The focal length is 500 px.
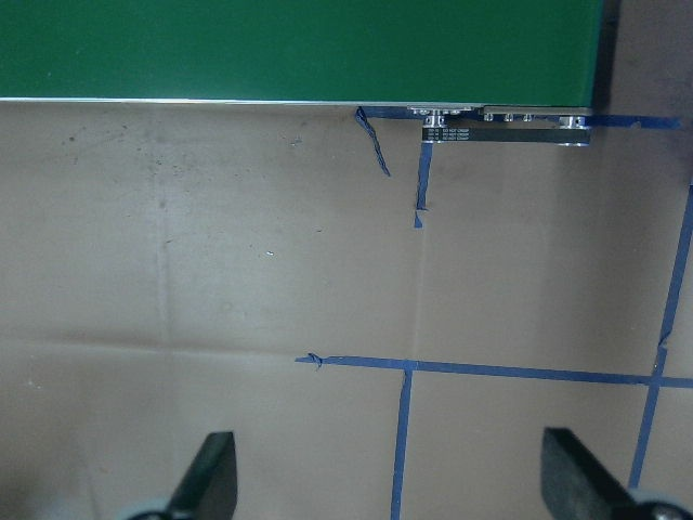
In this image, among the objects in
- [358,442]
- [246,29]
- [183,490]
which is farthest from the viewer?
[358,442]

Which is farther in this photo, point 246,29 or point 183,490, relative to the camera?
point 246,29

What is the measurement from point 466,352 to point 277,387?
7.62 inches

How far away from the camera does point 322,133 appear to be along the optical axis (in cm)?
45.5

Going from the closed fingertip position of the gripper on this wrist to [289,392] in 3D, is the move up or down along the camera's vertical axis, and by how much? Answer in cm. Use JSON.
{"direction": "down", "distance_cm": 7.9}

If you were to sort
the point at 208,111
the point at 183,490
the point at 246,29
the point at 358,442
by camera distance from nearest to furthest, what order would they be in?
the point at 183,490 < the point at 246,29 < the point at 208,111 < the point at 358,442

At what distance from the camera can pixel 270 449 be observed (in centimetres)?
53.5

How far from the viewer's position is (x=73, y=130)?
0.470m

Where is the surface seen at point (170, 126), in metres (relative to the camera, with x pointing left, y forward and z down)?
(0.164, 0.463, -0.123)

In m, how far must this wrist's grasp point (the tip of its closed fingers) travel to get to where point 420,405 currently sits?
0.367

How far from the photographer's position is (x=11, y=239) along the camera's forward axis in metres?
0.500

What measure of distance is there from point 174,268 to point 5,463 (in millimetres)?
316

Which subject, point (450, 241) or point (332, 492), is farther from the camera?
point (332, 492)

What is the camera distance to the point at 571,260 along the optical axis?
46.6 centimetres

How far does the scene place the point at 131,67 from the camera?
1.258 ft

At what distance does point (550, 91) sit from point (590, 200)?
131mm

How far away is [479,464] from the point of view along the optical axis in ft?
1.711

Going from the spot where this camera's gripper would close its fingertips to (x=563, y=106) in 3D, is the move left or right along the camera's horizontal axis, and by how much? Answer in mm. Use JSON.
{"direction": "right", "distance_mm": 145}

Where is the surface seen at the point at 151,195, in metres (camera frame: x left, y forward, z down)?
(0.188, 0.480, -0.061)

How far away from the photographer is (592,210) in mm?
454

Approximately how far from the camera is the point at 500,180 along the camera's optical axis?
1.489 ft

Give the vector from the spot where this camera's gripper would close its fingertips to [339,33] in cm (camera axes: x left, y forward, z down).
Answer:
(1.9, 20.9, -22.4)

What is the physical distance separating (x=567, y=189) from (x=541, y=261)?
6.9cm

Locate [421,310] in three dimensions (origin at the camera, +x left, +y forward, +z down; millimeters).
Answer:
(-71, 488, 49)

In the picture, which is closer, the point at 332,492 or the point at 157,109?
the point at 157,109

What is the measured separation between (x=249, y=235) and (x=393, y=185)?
0.145m

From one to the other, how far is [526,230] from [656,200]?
4.53 inches
